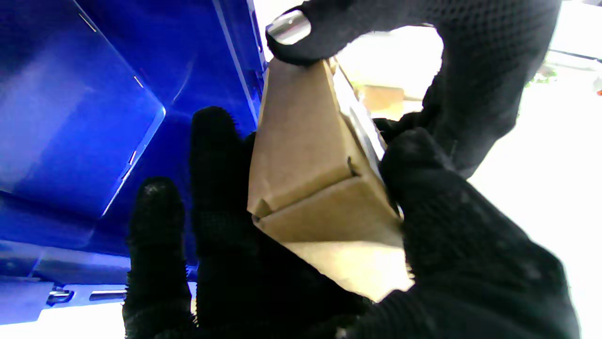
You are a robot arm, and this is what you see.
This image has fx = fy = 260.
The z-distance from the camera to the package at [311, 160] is 7.1 cm.
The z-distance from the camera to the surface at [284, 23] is 9.4 cm.
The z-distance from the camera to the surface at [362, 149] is 7.5 cm.
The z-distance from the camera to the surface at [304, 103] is 8.5 cm.
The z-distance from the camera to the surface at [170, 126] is 32.1 cm.
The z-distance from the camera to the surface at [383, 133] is 19.6 cm.
